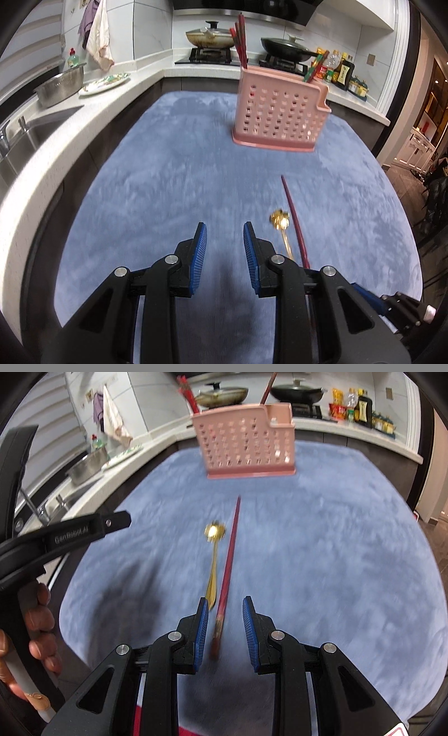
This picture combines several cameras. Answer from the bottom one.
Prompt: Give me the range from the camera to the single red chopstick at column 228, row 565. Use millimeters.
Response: 198 millimeters.

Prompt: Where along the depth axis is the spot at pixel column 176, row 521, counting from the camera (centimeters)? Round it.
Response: 27 centimeters.

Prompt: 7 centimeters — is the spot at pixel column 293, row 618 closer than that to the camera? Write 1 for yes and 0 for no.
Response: 0

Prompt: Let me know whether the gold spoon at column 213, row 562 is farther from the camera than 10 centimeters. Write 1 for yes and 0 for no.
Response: 1

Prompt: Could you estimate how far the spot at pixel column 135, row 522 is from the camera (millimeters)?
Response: 304 millimeters.

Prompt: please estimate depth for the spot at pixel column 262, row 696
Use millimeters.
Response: 112 millimeters.

